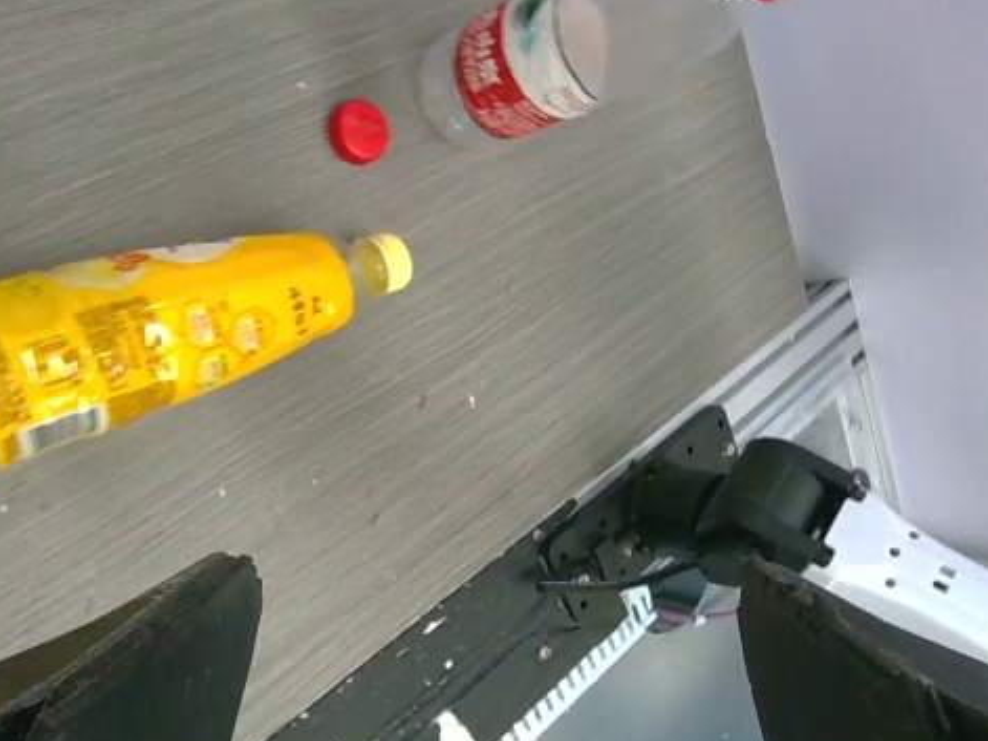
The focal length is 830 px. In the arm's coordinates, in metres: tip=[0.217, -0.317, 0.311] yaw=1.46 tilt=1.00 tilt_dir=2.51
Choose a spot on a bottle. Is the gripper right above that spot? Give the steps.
Bottle: pixel (55, 357)
Where the gripper would land: (111, 478)
Offset right in the picture ≈ -0.034 m
Offset up in the picture ≈ 0.050 m
Picture right, in the arm's axes = (cos(yaw), sin(yaw)) = (cos(1.46), sin(1.46)) = (0.111, 0.994)
Picture up, in the arm's axes = (-sin(yaw), cos(yaw)) = (-0.994, 0.111)
Move = offset right · picture right + offset up · picture up = -0.034 · (0.111, 0.994) + 0.050 · (-0.994, 0.111) = (-0.053, -0.028) m
New position = tip + move = (0.217, -0.317) + (-0.053, -0.028) = (0.164, -0.345) m
Length of the move = √((-0.053)² + (-0.028)²) = 0.060 m
Lined up (within 0.02 m)? 0.060 ≥ 0.02, so no
